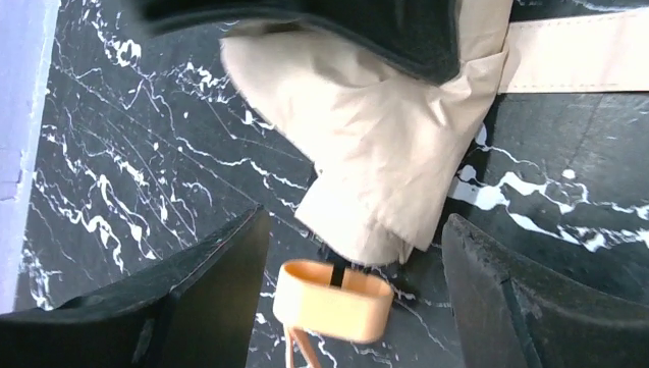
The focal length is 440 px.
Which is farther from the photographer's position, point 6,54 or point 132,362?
point 6,54

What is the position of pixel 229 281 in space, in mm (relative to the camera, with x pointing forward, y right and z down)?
(113, -23, 24)

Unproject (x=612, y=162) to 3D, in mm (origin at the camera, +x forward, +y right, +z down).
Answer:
(159, 110, -8)

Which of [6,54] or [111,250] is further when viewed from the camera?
[6,54]

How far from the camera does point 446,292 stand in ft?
0.674

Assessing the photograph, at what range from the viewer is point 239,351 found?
4.85 inches

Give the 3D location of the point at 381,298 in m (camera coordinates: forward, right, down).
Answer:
(0.196, 0.026, 0.051)

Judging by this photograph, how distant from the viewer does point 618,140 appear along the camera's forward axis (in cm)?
15.7

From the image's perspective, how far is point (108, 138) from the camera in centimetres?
43.0

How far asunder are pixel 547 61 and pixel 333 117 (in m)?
0.093

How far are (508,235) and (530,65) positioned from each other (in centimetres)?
7.3

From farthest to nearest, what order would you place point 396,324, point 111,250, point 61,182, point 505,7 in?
1. point 61,182
2. point 111,250
3. point 396,324
4. point 505,7

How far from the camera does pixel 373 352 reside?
0.768ft

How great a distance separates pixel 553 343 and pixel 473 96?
4.81 inches

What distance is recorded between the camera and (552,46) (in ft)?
0.563

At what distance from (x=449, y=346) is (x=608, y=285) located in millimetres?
76

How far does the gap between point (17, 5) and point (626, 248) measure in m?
0.610

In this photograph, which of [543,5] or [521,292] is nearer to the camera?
[521,292]

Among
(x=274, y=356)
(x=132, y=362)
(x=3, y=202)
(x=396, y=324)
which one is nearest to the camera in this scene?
(x=132, y=362)

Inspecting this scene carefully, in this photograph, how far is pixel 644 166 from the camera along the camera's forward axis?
15.2 centimetres

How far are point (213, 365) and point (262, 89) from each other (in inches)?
4.00

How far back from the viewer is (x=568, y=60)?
168 mm

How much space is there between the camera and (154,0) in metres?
0.098
